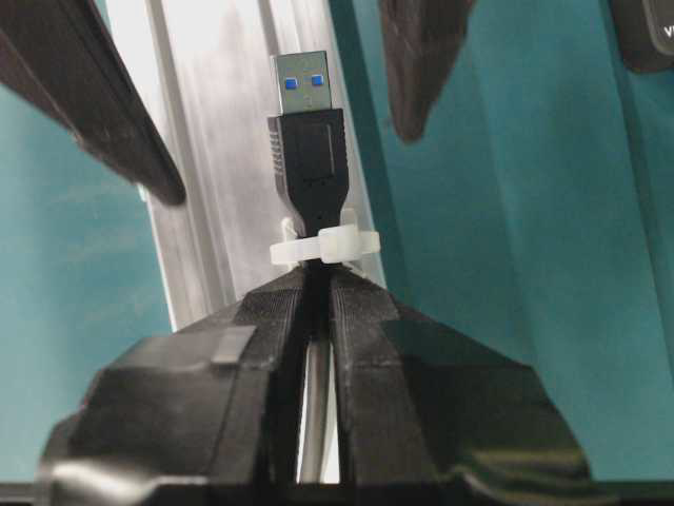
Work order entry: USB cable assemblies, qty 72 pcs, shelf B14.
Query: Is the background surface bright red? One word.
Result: No.
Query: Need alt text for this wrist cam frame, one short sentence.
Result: A black-and-silver USB connector pointing up between dark gripper parts, with a metal rail and teal surface behind it.
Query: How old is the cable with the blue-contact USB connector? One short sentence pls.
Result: The photo can't show how old the cable is.
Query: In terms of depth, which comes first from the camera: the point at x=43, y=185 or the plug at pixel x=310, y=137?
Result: The plug at pixel x=310, y=137, I think.
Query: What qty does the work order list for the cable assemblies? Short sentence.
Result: The work order lists 72 pcs.
